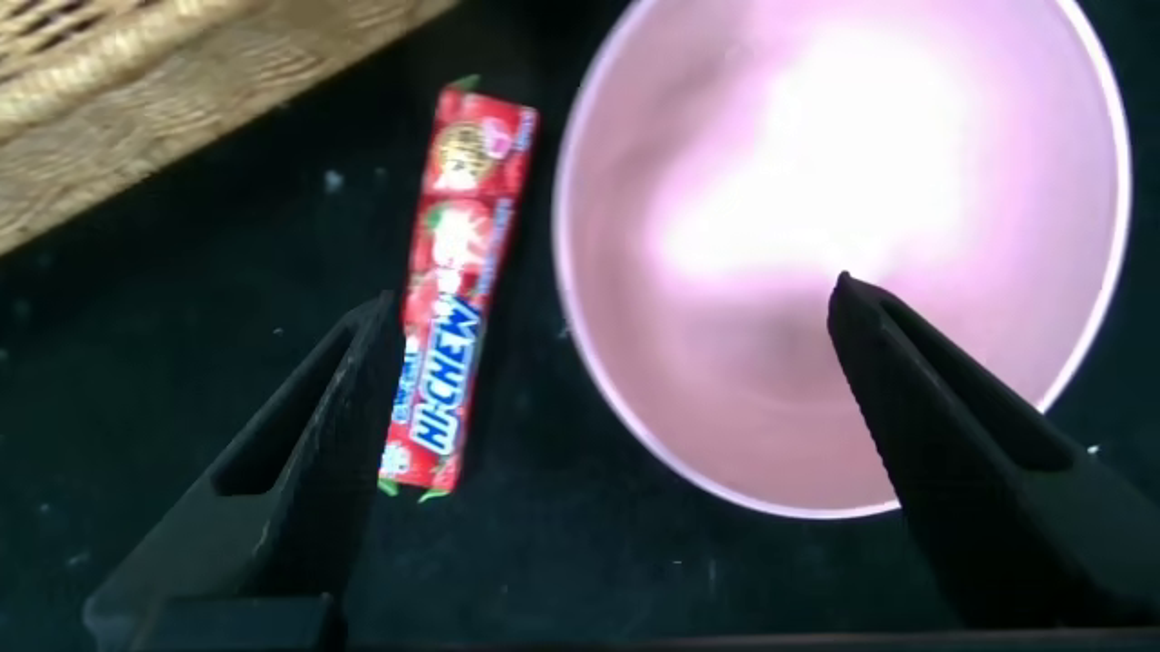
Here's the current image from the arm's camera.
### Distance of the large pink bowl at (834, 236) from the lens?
19.9 centimeters

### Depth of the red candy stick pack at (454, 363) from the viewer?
18.1 centimeters

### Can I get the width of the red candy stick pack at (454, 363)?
2.5 centimeters

